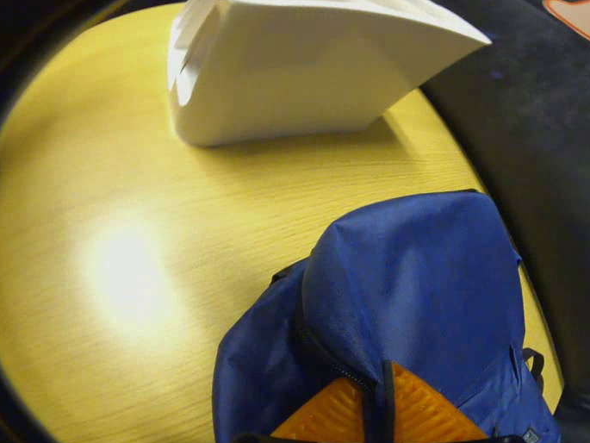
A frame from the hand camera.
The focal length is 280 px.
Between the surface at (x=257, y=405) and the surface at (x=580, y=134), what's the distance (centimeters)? around 48.1 centimeters
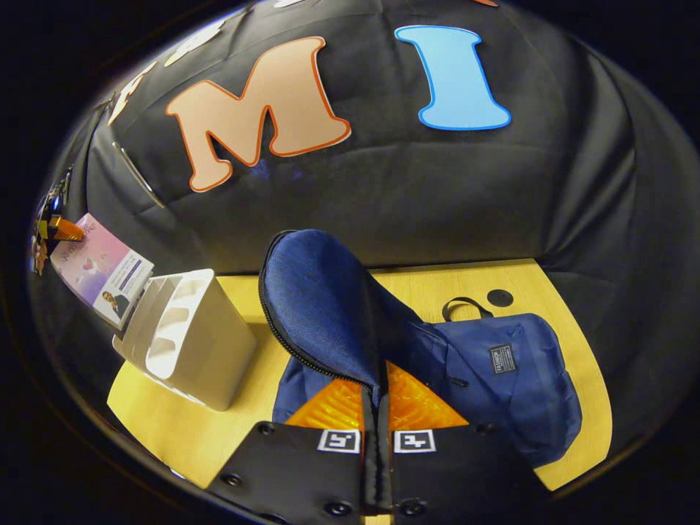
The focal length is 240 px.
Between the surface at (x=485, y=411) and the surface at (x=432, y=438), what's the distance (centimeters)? around 22.5 centimeters
